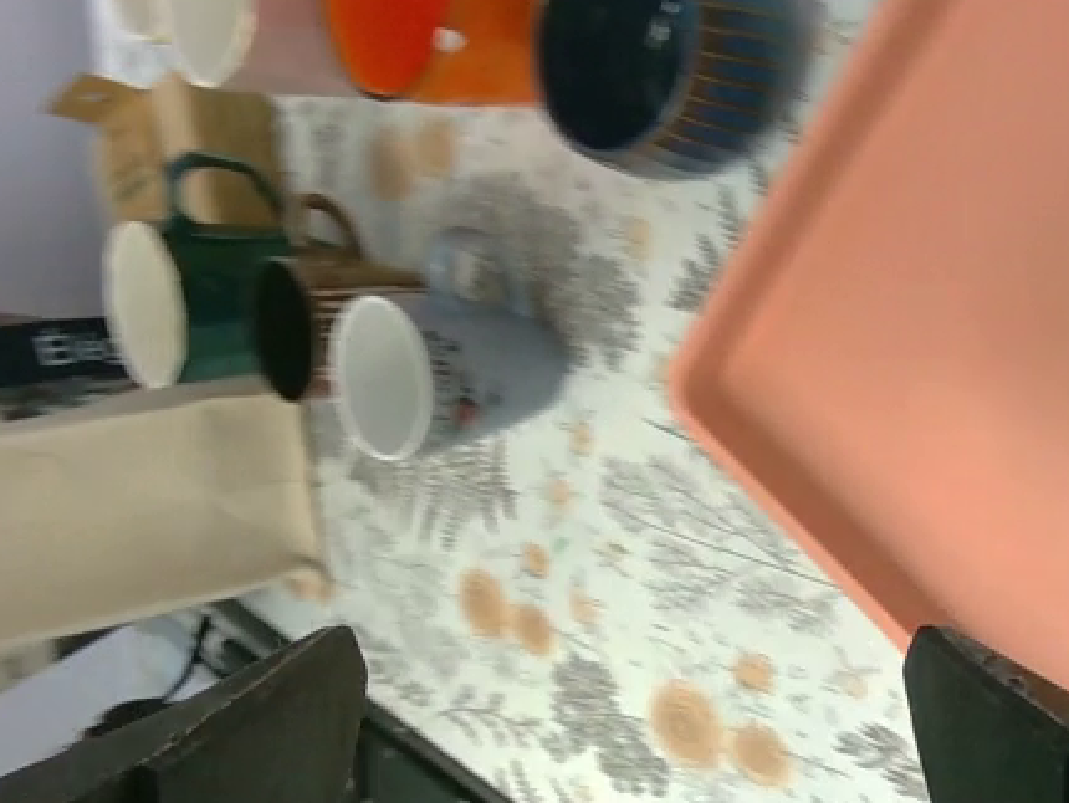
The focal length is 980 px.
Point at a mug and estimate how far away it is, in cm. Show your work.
Location: (665, 28)
Edges: (535, 49), (791, 49)
Size in pixels = 791 - 535 = 256 px
Real size ≈ 9.0 cm
Distance from the camera = focal length · real size / size in pixels = 980 · 9.0 / 256 = 34.5 cm
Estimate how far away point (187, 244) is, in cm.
47.1
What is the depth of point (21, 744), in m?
0.888
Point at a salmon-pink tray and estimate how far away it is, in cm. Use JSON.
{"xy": [1057, 346], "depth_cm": 29.0}
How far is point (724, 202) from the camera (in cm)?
37.6
